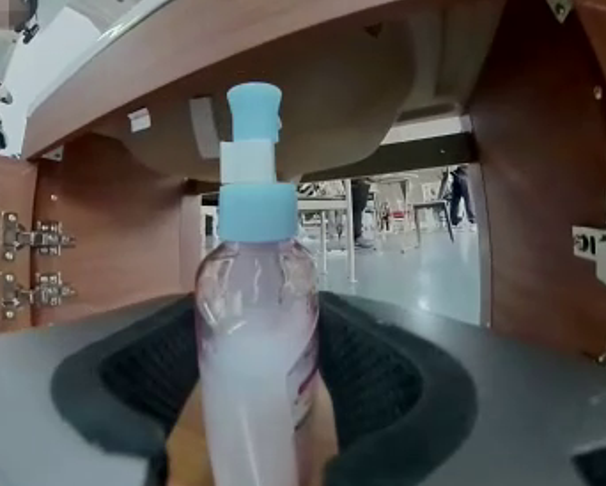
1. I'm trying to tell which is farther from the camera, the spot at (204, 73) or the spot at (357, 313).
The spot at (204, 73).
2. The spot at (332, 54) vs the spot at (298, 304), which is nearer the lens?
The spot at (298, 304).
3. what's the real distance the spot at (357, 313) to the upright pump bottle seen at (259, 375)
~1.2 in.
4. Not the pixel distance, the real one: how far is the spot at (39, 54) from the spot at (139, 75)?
~148.8 in.
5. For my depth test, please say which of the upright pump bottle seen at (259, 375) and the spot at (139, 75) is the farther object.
The spot at (139, 75).
